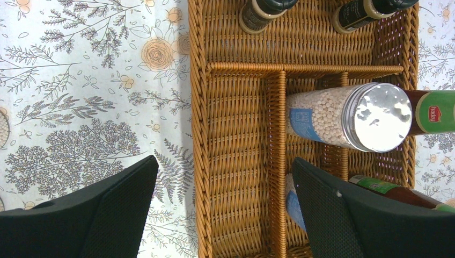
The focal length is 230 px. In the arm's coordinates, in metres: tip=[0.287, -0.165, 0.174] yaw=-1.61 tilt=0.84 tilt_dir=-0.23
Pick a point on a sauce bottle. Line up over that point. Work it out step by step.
Sauce bottle: pixel (432, 103)
Going straight down, the gripper lands at: (205, 142)
Gap right in the image ≈ 0.195 m
Gap up in the image ≈ 0.042 m
Image right, in the arm's axes = (cos(yaw), sin(yaw)) = (cos(-1.61), sin(-1.61)) = (-0.039, -0.999)
Image up, in the arm's axes = (-sin(yaw), cos(yaw)) = (0.999, -0.039)
Move = gap right * image right + gap up * image up = 0.195 * (-0.039, -0.999) + 0.042 * (0.999, -0.039) = (0.034, -0.196) m
New position = tip + move = (0.287, -0.165) + (0.034, -0.196) = (0.321, -0.361) m
Distance to move = sqrt(0.034^2 + (-0.196)^2) = 0.199 m
Lined up already (within 0.02 m)? 0.199 >= 0.02, so no
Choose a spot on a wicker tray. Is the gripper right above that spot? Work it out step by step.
Wicker tray: pixel (242, 83)
Going straight down, the gripper lands at: (205, 142)
Gap right in the image ≈ 0.055 m
Gap up in the image ≈ 0.075 m
Image right, in the arm's axes = (cos(yaw), sin(yaw)) = (cos(-1.61), sin(-1.61)) = (-0.039, -0.999)
Image up, in the arm's axes = (-sin(yaw), cos(yaw)) = (0.999, -0.039)
Move = gap right * image right + gap up * image up = 0.055 * (-0.039, -0.999) + 0.075 * (0.999, -0.039) = (0.073, -0.058) m
New position = tip + move = (0.287, -0.165) + (0.073, -0.058) = (0.360, -0.223) m
Distance to move = sqrt(0.073^2 + (-0.058)^2) = 0.093 m
Lined up (within 0.02 m)? 0.093 >= 0.02, so no
